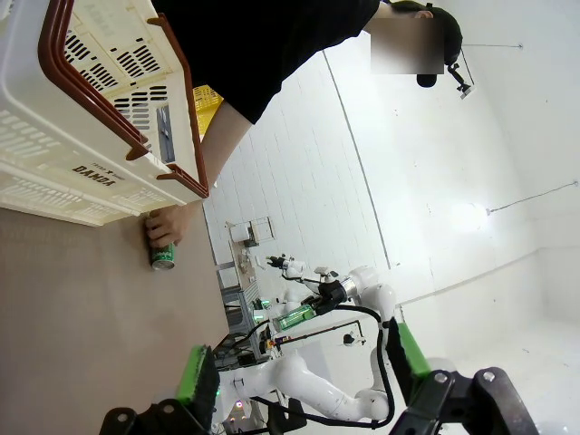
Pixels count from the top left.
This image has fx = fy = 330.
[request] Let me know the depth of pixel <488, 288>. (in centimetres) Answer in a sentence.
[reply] Pixel <488, 288> sits 395.6 centimetres from the camera.
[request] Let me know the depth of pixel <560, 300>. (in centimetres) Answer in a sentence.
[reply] Pixel <560, 300> sits 348.1 centimetres from the camera.
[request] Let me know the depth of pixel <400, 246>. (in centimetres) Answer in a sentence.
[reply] Pixel <400, 246> sits 412.2 centimetres from the camera.
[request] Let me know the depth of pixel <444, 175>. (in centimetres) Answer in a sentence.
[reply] Pixel <444, 175> sits 410.7 centimetres from the camera.
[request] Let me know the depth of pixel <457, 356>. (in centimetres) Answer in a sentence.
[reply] Pixel <457, 356> sits 394.5 centimetres from the camera.
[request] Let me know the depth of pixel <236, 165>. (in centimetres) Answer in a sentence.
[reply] Pixel <236, 165> sits 440.6 centimetres from the camera.
